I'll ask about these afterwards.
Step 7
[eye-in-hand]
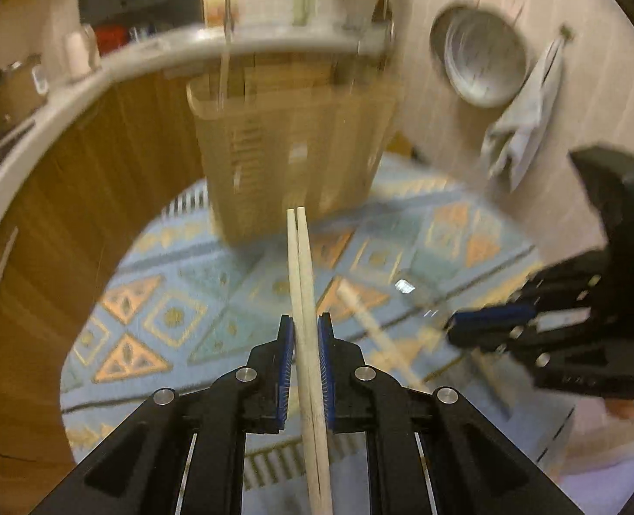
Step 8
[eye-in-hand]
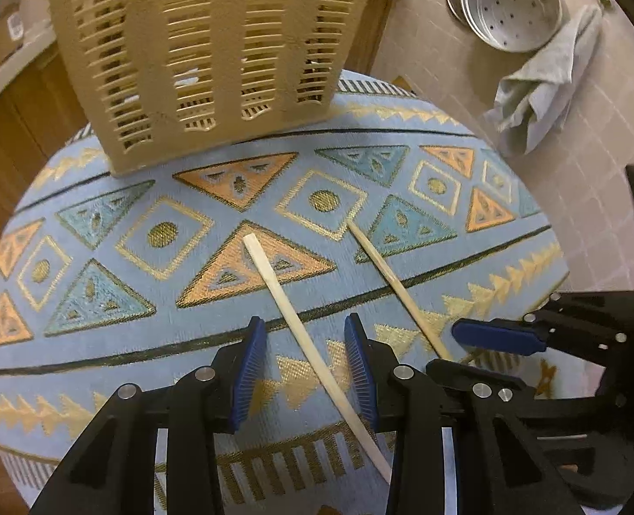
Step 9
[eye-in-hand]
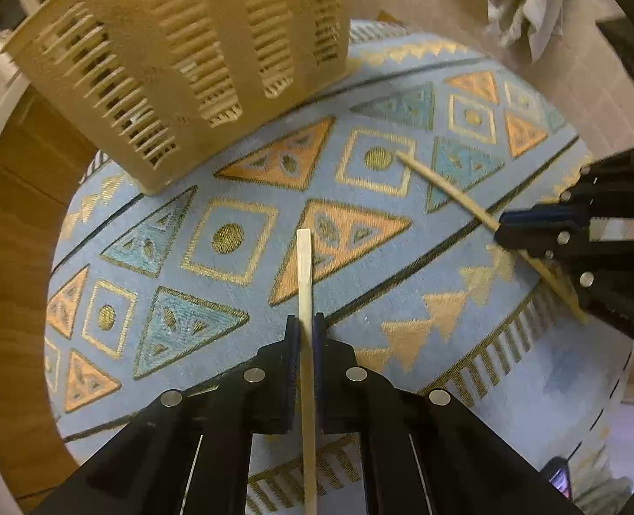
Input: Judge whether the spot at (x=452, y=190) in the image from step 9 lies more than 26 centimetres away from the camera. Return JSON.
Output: {"estimate": false}
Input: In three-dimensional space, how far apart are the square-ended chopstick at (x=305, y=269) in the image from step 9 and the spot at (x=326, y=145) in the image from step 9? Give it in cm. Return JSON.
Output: {"estimate_cm": 8.1}
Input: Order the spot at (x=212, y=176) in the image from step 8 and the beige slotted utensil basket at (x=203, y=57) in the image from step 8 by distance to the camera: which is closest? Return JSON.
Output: {"estimate": "beige slotted utensil basket at (x=203, y=57) in the image from step 8"}
